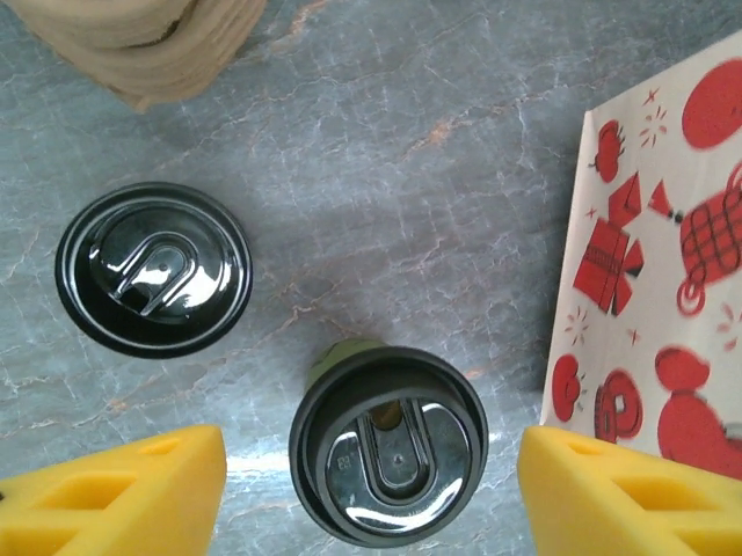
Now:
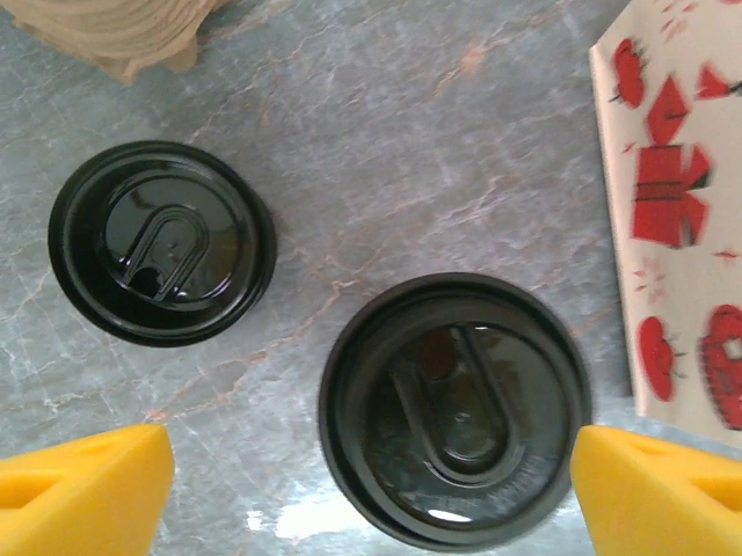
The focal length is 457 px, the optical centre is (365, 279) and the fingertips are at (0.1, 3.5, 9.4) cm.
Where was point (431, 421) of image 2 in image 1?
[376, 459]
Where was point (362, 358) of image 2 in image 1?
[333, 412]
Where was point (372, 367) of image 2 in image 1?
[342, 425]
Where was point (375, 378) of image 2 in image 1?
[342, 431]
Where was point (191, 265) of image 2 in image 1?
[178, 285]
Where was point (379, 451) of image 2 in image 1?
[337, 479]
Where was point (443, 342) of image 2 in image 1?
[393, 406]
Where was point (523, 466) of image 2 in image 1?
[435, 495]
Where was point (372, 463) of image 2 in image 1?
[331, 488]
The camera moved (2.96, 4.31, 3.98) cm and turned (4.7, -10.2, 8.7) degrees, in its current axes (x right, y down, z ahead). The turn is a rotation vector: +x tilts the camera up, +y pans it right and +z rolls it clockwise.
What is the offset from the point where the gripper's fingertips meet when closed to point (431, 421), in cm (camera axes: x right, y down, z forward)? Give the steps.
In image 1: (376, 459)
Lens distortion: small
Corrected for the turn = (376, 459) rotated by (-4.7, 10.2, -8.7) degrees = (493, 499)
Shift in y = 499 - 421 = 78 px
Pixels from centre = 499 - 279 = 220 px
Depth = (focal length * move down - pixels from centre * move ahead) / shift = (457 * 4.31 - 220 * 3.98) / 78 = (1969.67 - 875.6) / 78 = 1094.07 / 78 = 14.0 cm
Right of the camera = (x - centre x) * depth / focal length = (431 - 365) * 14.0 / 457 = 2.0 cm
Down from the camera = (y - centre y) * depth / focal length = (421 - 279) * 14.0 / 457 = 4.4 cm
From the fingertips = (right, down, depth) - fingertips = (2.0, 4.4, 14.0) - (0.1, 3.5, 9.4) = (1.9, 0.9, 4.6) cm
Between the fingers? no
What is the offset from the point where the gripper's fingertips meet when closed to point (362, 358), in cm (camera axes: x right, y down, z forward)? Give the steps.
In image 1: (333, 412)
Lens distortion: small
Corrected for the turn = (333, 412) rotated by (-4.7, 10.2, -8.7) degrees = (439, 452)
Shift in y = 452 - 358 = 94 px
Pixels from centre = 452 - 279 = 173 px
Depth = (focal length * move down - pixels from centre * move ahead) / shift = (457 * 4.31 - 173 * 3.98) / 94 = (1969.67 - 688.54) / 94 = 1281.13 / 94 = 13.6 cm
Right of the camera = (x - centre x) * depth / focal length = (362 - 365) * 13.6 / 457 = -0.1 cm
Down from the camera = (y - centre y) * depth / focal length = (358 - 279) * 13.6 / 457 = 2.4 cm
From the fingertips = (right, down, depth) - fingertips = (-0.1, 2.4, 13.6) - (0.1, 3.5, 9.4) = (-0.2, -1.1, 4.2) cm
Between the fingers? no
